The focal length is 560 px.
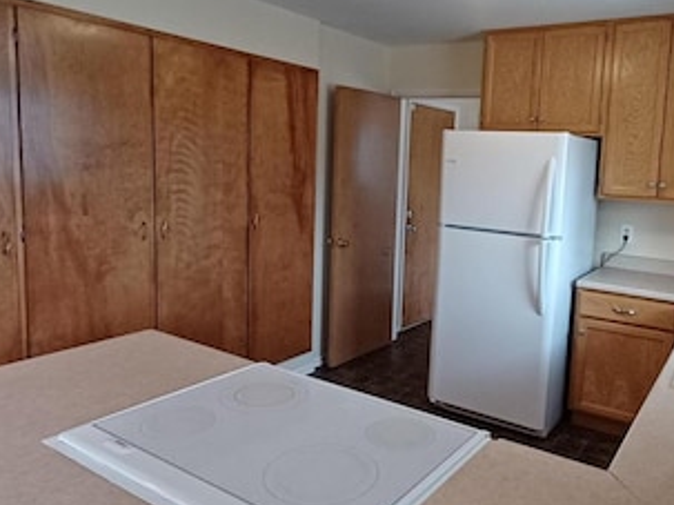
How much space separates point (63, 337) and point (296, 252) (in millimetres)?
1402

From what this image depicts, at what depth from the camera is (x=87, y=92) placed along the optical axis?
102 inches

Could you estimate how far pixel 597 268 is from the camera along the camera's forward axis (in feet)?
10.7

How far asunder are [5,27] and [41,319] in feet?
3.78

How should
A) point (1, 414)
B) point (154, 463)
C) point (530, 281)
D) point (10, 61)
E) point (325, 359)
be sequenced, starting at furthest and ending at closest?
point (325, 359) > point (530, 281) > point (10, 61) > point (1, 414) > point (154, 463)

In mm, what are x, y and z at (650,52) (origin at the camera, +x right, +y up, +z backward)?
(1691, 1077, -2732)

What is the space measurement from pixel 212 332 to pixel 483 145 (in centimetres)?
181

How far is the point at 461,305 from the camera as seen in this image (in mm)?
3113

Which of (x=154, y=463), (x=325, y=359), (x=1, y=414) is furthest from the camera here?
(x=325, y=359)

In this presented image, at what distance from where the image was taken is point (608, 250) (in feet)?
10.7

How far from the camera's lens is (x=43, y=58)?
245cm

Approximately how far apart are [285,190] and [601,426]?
7.49 ft

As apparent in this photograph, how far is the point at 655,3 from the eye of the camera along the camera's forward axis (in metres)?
2.50

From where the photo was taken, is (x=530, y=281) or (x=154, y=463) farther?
(x=530, y=281)

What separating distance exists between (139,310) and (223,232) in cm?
59

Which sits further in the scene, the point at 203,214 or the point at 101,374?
the point at 203,214

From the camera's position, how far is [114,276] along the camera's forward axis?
2.78 metres

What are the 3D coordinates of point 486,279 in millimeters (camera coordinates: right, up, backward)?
(840, -143, -2993)

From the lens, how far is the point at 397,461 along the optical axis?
1076 mm

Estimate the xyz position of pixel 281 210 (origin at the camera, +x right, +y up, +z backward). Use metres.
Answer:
(-0.30, 0.26, -3.49)

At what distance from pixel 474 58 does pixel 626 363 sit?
2202 millimetres

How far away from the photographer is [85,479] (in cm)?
108

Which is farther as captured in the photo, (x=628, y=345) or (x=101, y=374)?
(x=628, y=345)
